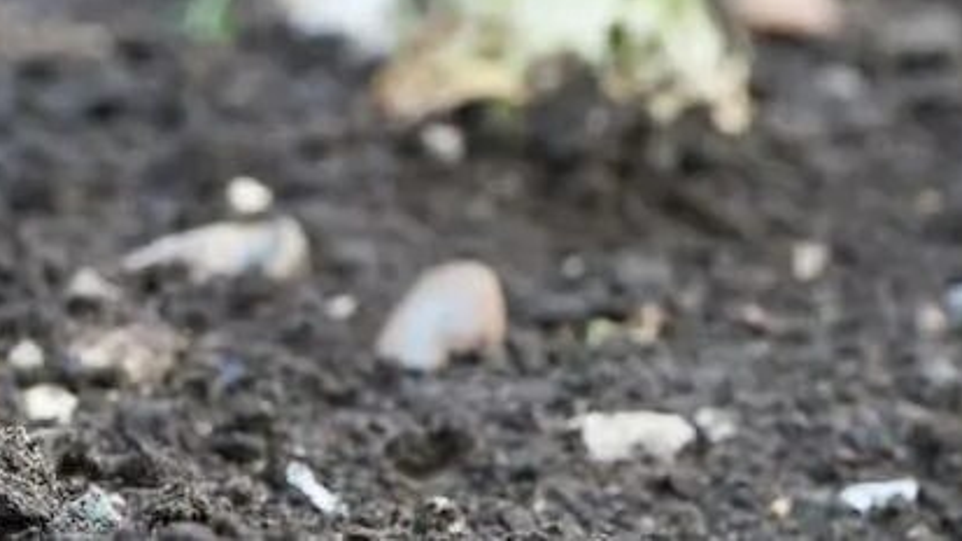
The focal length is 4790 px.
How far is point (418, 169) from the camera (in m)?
1.021
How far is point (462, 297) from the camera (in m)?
0.943
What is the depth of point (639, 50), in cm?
103.9
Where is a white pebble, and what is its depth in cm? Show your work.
Pixel: (231, 250)
Edges: (126, 257), (310, 246)
Apparent span = sqrt((310 - 126)**2 + (257 - 246)**2) = 184 px
Physical span ~ 3.7 cm
Distance from the camera = focal length * physical span / apparent span = 4790 * 3.7 / 184 = 96.3 cm
